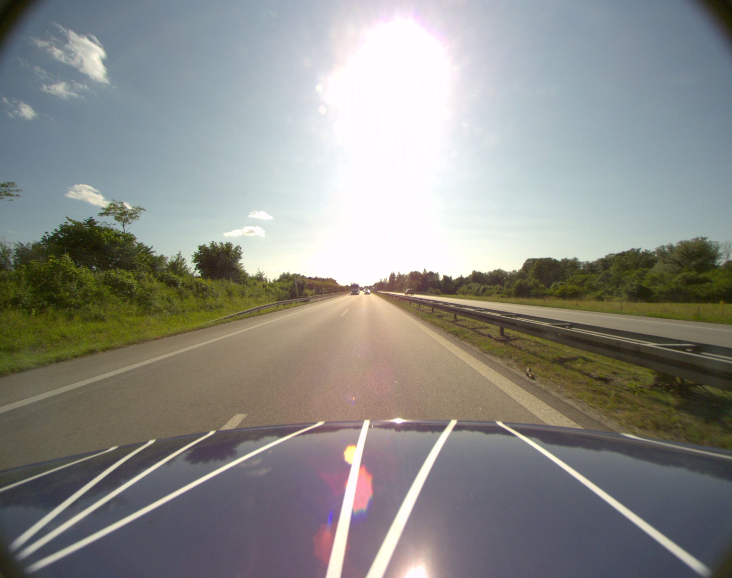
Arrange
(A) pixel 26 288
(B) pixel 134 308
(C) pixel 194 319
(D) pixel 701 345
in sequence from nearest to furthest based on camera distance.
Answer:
(D) pixel 701 345
(A) pixel 26 288
(B) pixel 134 308
(C) pixel 194 319

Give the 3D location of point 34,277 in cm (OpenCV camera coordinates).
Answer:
(-1335, -60, 1032)

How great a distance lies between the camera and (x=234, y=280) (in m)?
29.1

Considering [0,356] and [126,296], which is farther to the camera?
[126,296]

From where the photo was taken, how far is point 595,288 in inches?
2239

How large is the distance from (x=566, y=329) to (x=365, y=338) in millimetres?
7702

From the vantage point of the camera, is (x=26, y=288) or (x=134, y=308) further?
(x=134, y=308)

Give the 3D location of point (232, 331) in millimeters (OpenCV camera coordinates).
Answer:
(-5972, 1768, 11375)

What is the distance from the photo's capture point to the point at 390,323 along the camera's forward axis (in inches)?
468

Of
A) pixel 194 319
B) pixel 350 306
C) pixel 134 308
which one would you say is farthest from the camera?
pixel 350 306

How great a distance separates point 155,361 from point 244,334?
12.6 feet

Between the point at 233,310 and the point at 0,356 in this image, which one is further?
the point at 233,310

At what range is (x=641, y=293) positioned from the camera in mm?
44014

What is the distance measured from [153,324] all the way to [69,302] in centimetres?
318

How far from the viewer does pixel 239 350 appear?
7.50m

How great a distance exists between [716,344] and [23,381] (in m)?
17.5

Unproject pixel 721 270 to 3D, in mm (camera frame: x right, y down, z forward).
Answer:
(86676, -5250, 63018)

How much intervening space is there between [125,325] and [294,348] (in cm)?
972

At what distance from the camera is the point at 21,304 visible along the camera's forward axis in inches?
363

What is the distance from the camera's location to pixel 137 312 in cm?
1317

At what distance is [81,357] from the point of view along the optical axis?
7125 mm

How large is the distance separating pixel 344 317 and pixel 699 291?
54.4m

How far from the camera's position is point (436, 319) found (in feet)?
40.7
